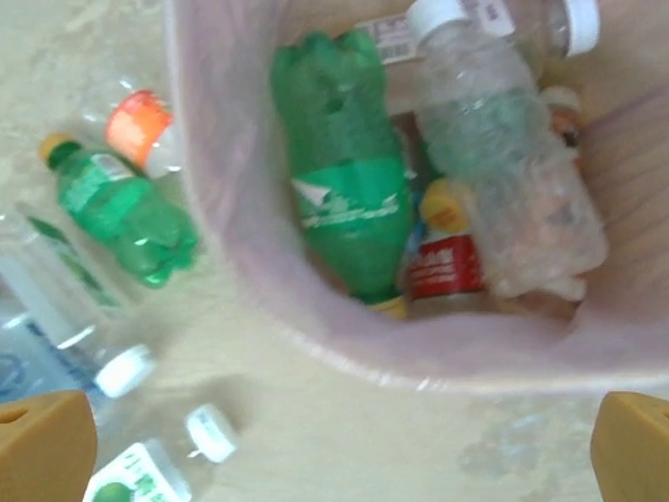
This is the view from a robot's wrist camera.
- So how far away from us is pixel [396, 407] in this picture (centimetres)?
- 43cm
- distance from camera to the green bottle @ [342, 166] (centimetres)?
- 28cm
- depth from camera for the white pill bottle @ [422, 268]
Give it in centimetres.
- Not in frame
